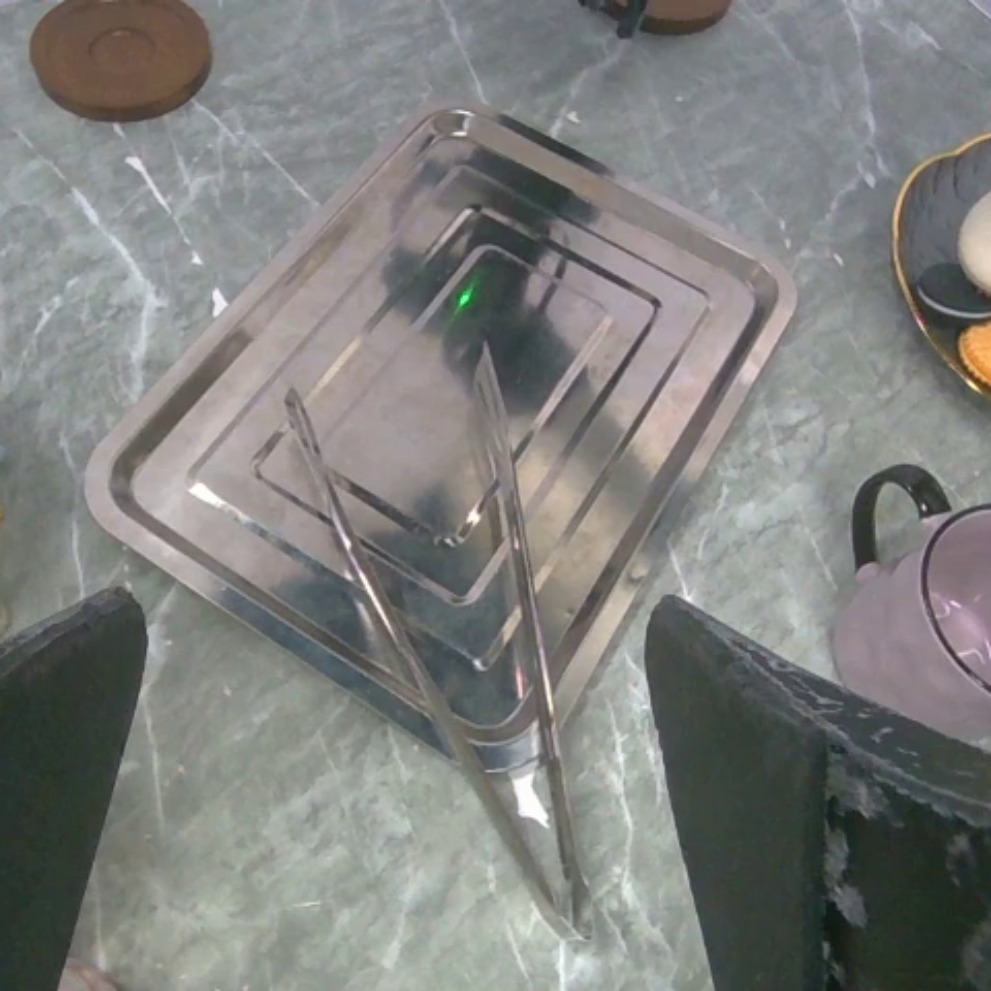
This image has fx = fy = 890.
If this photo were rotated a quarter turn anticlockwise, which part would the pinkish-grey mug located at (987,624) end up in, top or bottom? Top.
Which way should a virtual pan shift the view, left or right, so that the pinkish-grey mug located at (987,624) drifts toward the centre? Right.
